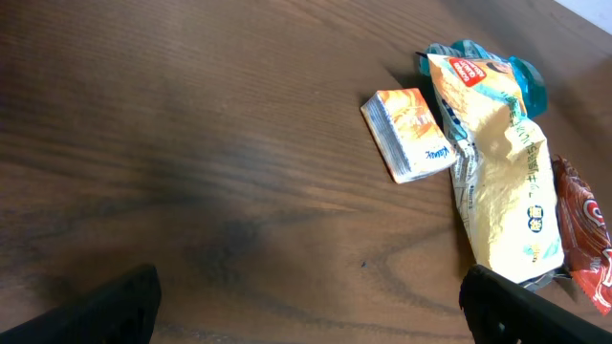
1. checking depth order, the snack bag @ 502,171 or the packet @ 585,237 nearer the camera?
The snack bag
2. Can u tell how long the snack bag @ 502,171 is
[metres] No need to be exact.
0.17 meters
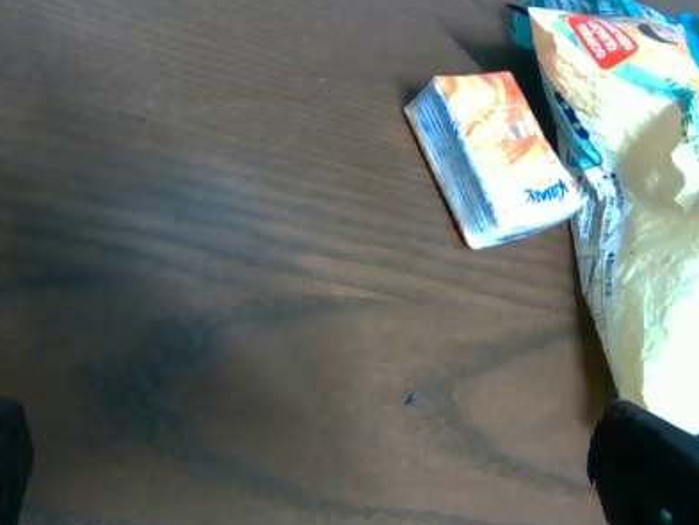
3. Can u tell how long the packet @ 509,191 is
[metres] No need to be exact.
0.07 meters
